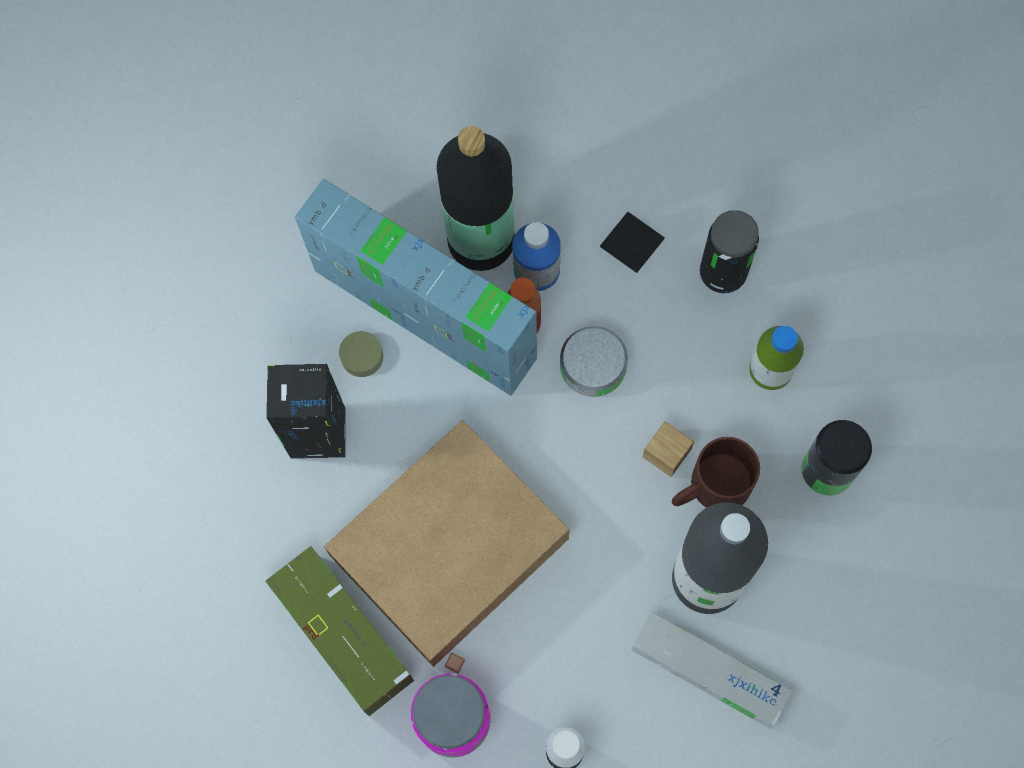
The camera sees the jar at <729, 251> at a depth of 2.0 meters.
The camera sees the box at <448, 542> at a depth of 2.0 meters.
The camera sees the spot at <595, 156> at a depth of 2.2 meters.
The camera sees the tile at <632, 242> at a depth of 2.2 meters.
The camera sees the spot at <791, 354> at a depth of 2.0 meters.
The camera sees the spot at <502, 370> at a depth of 2.0 meters.
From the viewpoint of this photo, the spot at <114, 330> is 2.2 meters away.
